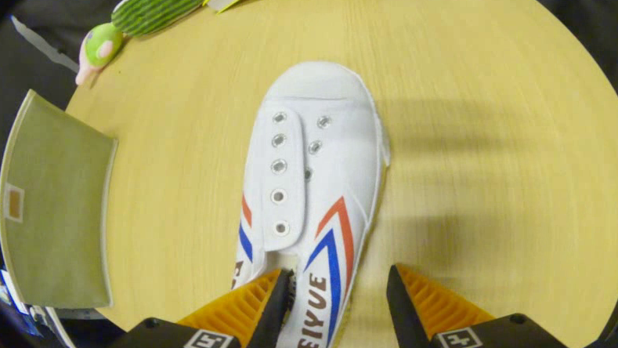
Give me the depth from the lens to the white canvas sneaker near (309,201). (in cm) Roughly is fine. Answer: 14 cm.
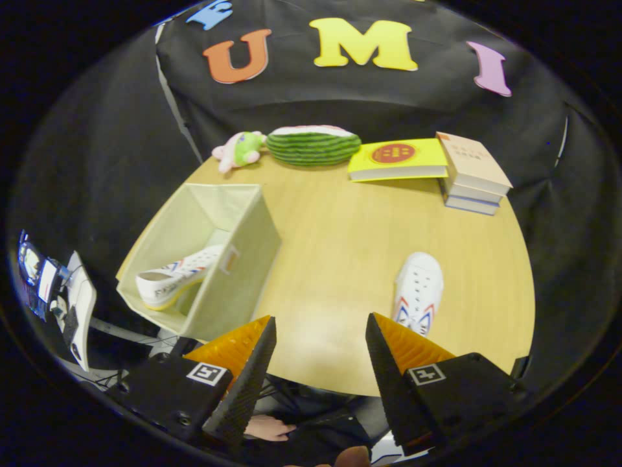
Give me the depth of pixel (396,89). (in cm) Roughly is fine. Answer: 49 cm.
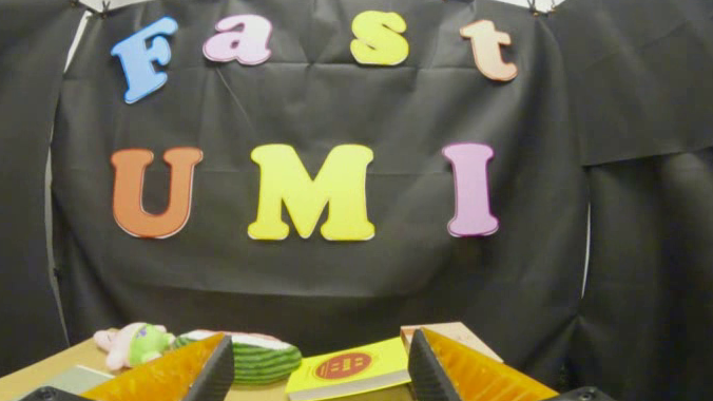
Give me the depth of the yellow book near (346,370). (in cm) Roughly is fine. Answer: 65 cm.
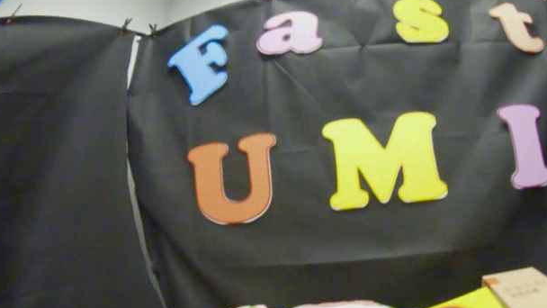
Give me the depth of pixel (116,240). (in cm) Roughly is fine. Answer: 89 cm.
